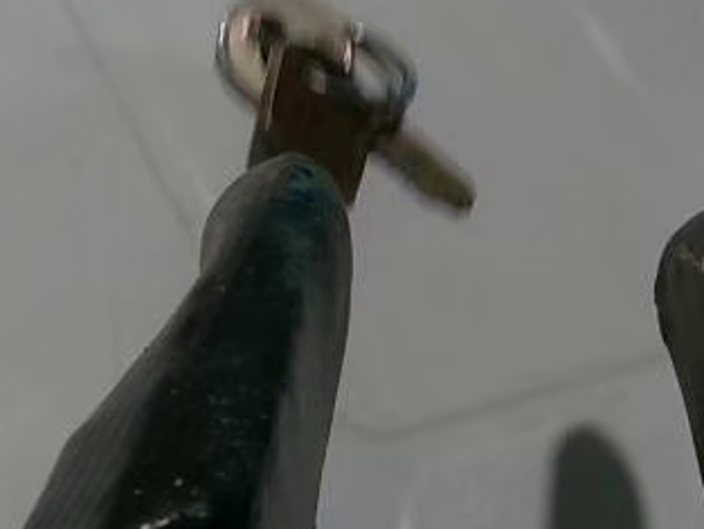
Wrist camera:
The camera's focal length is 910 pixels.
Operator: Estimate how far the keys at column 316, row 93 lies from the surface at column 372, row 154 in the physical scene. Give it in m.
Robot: about 0.013 m
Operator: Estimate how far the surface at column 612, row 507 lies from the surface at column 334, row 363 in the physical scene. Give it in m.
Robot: about 0.052 m
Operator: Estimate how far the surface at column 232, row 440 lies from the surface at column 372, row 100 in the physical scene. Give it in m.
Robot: about 0.087 m
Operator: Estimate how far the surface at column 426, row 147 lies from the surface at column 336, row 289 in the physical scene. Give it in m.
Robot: about 0.048 m
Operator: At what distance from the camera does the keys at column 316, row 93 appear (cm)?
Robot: about 13.7 cm
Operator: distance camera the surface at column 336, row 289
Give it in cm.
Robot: about 9.8 cm
